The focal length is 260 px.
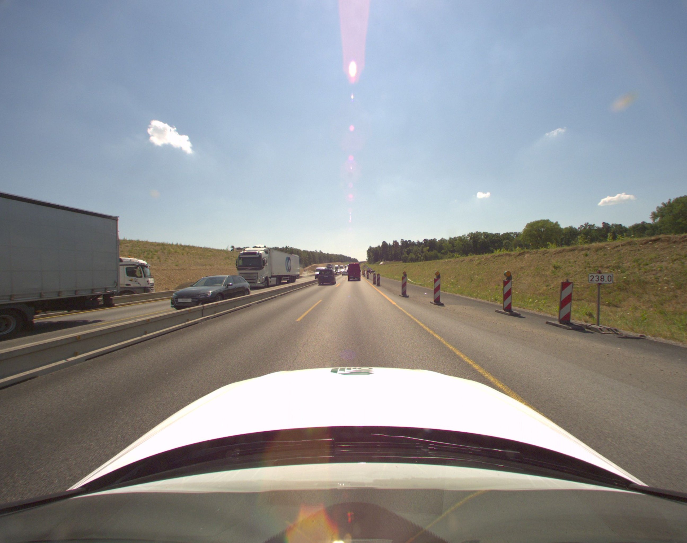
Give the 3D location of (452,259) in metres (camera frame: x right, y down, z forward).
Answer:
(14.34, -1.36, 35.50)

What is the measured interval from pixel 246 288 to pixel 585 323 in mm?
13460

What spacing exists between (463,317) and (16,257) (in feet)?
40.3

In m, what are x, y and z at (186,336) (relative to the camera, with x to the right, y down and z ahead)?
(-3.90, 1.59, 6.22)

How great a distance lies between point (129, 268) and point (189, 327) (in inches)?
181

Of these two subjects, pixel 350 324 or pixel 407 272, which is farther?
pixel 407 272

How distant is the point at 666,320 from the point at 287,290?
58.3ft

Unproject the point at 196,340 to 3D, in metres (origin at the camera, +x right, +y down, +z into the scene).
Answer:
(-3.47, 1.59, 5.86)

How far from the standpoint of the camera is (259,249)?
1030 inches

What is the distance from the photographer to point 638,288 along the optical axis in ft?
32.8

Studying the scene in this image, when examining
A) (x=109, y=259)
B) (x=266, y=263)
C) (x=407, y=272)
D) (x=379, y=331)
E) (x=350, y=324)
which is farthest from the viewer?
(x=407, y=272)

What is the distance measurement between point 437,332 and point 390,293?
1075cm

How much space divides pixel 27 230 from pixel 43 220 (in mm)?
467

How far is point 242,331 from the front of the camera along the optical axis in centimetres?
671

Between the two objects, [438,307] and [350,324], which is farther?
[438,307]

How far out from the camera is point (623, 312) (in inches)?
357

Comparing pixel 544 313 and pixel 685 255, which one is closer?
pixel 544 313

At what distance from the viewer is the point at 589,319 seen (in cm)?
805

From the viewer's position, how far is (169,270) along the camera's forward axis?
55219 mm

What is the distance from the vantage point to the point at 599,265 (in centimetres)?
1278

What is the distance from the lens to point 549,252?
17.8 metres

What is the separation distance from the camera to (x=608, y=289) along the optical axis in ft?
35.7

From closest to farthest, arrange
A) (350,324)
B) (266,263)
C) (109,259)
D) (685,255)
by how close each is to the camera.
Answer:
1. (350,324)
2. (109,259)
3. (685,255)
4. (266,263)
